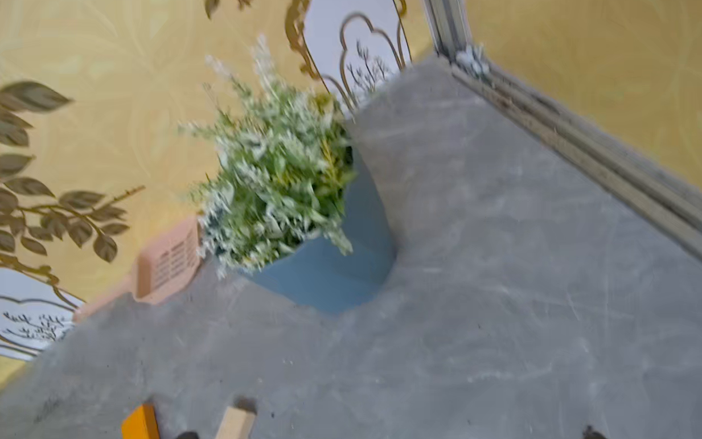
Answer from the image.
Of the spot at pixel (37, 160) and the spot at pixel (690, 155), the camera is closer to the spot at pixel (690, 155).
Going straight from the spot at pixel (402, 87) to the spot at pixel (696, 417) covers 0.425 m.
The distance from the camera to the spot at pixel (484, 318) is 0.310 m.
